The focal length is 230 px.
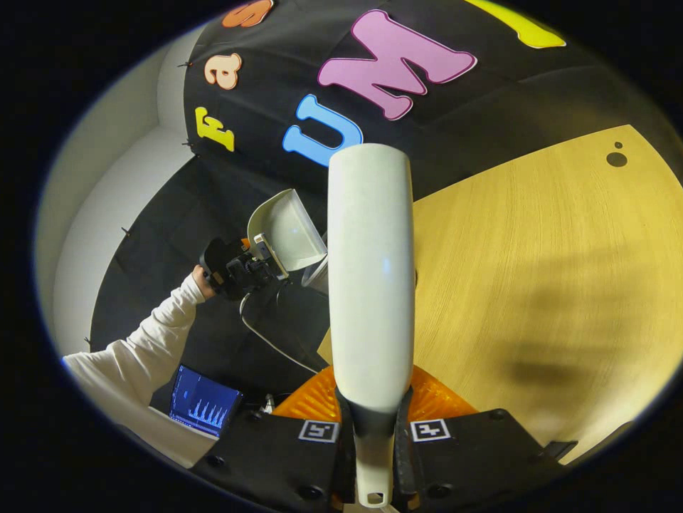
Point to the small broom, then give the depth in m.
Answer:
(371,270), 0.091 m

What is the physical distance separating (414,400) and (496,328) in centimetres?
35.2

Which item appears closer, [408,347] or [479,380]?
[408,347]

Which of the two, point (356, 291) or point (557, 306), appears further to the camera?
point (557, 306)

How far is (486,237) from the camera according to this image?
45.3cm

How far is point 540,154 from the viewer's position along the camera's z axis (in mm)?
367

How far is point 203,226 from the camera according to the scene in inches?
45.98

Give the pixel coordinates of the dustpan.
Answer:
(286, 228)

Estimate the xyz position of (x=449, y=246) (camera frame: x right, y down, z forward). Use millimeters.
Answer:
(285, -30, 557)

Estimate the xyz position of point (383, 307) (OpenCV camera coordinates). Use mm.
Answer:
(17, 23, 89)

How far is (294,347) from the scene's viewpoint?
3.675ft

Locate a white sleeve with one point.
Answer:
(126,356)

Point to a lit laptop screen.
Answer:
(204, 399)

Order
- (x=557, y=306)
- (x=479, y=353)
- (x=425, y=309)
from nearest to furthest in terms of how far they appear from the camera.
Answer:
(x=557, y=306), (x=479, y=353), (x=425, y=309)

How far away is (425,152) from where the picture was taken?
59.0cm

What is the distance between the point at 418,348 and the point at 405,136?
2.130 ft

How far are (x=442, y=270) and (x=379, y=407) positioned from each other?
0.513 metres

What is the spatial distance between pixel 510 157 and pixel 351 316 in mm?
692

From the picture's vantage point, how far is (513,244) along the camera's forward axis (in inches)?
14.85

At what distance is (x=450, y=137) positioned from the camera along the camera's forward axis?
1.645ft

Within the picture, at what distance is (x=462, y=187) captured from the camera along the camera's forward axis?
62.2cm
